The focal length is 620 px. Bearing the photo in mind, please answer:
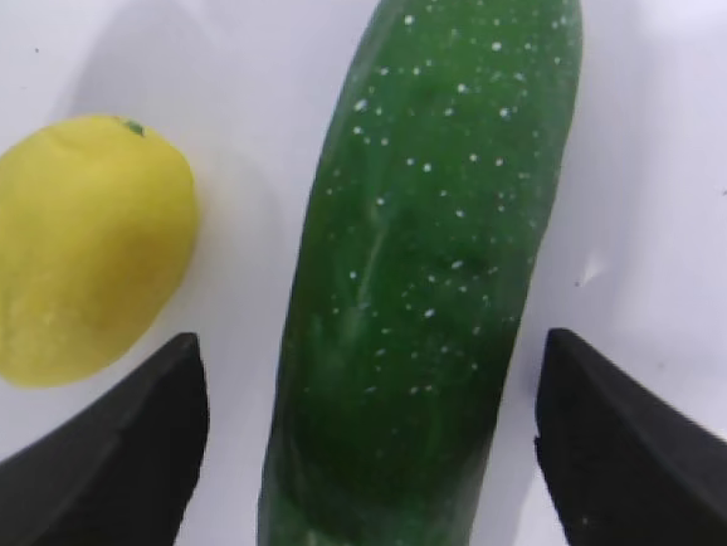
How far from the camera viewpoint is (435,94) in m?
0.096

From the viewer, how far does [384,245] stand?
96 millimetres

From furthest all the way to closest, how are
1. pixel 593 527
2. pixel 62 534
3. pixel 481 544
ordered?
pixel 481 544, pixel 593 527, pixel 62 534

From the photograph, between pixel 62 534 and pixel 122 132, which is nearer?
pixel 62 534

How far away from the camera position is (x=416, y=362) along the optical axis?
0.097 m

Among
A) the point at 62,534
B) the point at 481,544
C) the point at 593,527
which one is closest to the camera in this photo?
the point at 62,534

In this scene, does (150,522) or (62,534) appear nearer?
(62,534)

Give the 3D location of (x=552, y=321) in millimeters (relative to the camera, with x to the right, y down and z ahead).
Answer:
(39, 10, 127)

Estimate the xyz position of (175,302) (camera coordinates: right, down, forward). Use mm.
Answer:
(-49, 8, 163)

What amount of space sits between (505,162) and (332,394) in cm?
4.6

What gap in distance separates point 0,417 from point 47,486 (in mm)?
140

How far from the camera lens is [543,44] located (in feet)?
0.327

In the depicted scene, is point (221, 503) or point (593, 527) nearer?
point (593, 527)

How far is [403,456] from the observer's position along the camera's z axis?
99 millimetres

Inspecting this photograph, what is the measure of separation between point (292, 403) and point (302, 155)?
0.207 ft

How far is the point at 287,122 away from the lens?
0.146 metres

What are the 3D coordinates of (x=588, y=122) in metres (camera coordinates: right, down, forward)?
(0.046, -0.031, 0.124)

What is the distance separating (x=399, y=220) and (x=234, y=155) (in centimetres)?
7.2

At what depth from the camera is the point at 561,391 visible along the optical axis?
105 millimetres

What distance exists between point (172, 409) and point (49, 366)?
4.8 centimetres

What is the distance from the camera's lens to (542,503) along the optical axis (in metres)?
0.129

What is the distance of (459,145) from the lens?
0.095m
